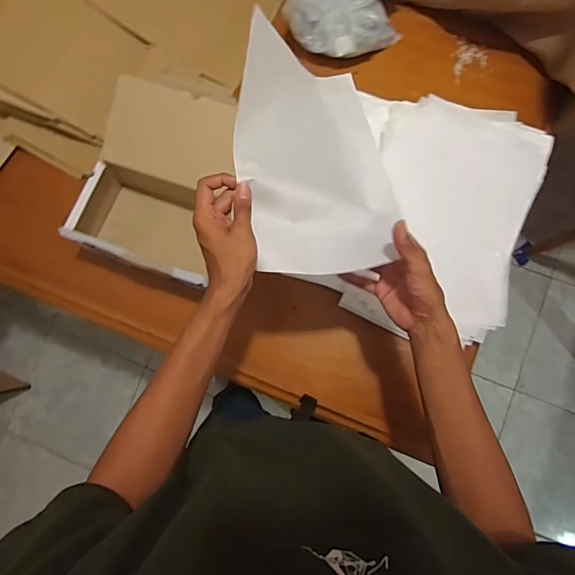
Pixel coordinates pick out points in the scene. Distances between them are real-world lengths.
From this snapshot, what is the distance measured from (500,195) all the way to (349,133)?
1.012 feet

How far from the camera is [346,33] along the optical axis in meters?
0.751

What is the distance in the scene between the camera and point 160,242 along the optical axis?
2.437ft

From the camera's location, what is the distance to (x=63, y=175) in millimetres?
826

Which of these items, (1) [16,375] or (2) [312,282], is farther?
(1) [16,375]

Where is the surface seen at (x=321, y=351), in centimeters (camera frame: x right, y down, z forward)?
(6.0, 11.2, 76.0)

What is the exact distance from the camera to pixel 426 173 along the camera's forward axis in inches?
28.73

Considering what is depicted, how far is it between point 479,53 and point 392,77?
0.165 m

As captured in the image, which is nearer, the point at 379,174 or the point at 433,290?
the point at 433,290

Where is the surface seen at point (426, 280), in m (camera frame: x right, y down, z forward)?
(0.151, -0.009, 0.466)

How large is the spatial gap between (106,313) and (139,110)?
366 millimetres

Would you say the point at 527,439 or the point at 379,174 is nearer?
the point at 379,174

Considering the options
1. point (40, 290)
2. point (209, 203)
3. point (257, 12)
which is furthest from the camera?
point (40, 290)

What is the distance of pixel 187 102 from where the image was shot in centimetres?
68.3

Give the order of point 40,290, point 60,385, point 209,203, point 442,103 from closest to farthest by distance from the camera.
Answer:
point 209,203, point 442,103, point 40,290, point 60,385

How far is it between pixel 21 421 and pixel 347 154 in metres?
1.632

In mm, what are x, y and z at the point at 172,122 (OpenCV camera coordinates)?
(-189, -270, 685)

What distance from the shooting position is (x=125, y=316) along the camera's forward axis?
765 millimetres

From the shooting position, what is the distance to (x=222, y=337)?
46.3 cm

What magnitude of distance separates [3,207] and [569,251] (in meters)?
1.688

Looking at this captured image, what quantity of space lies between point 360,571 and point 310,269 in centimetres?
31.4

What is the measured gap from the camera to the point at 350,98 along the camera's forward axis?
0.618 meters

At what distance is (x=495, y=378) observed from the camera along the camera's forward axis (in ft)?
4.949
